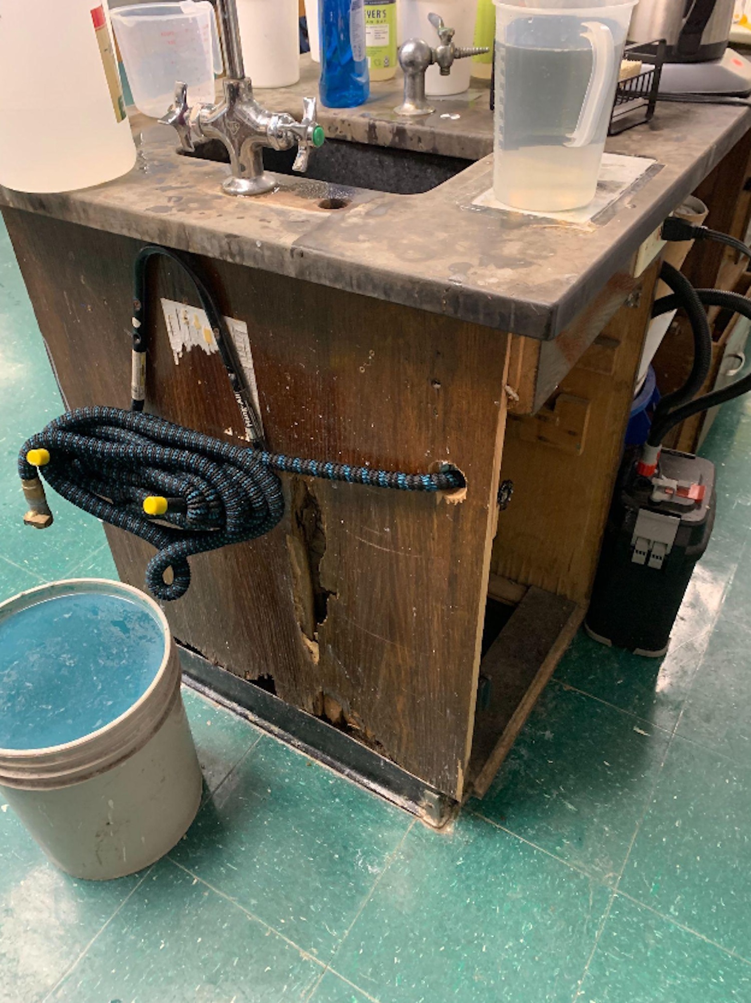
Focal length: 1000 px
Prompt: How much distance separates the camera from the lab sink basin?
Response: about 1.50 m

Prompt: Find the depth of point (550, 529).
Response: about 1.76 m

Prompt: Does the camera see point (284, 631) at a greater distance than point (307, 382)? (Y/N)
Response: Y

